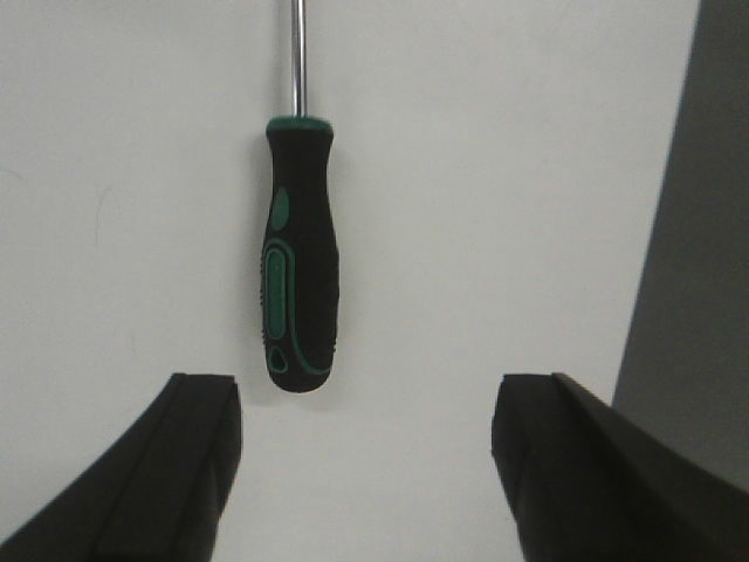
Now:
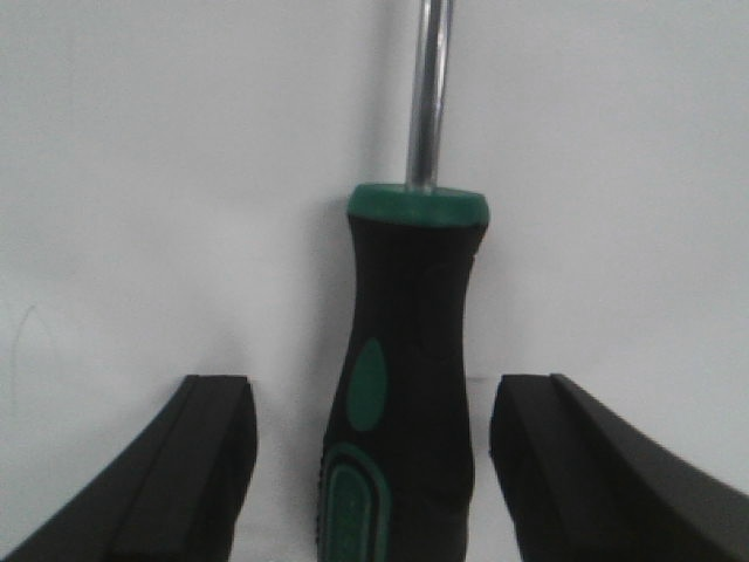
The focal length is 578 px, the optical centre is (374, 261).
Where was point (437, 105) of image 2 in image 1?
[286, 93]
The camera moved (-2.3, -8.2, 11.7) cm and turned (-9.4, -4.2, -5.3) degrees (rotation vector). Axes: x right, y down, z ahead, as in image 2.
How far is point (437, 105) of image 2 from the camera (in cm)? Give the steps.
In image 1: (286, 93)
Lens distortion: small
With the camera's turn undone = (286, 93) rotated by (9.4, 4.2, 5.3) degrees = (346, -20)
Parallax in y = -20 - 105 = -125 px
Pixels from centre = -20 - 261 = -281 px
Depth = (focal length · move down - pixels from centre · move ahead) / parallax = (578 · (-8.2) - (-281) · 11.7) / (-125) = (-4739.6 - (-3287.7)) / (-125) = -1451.9 / (-125) = 11.6 cm
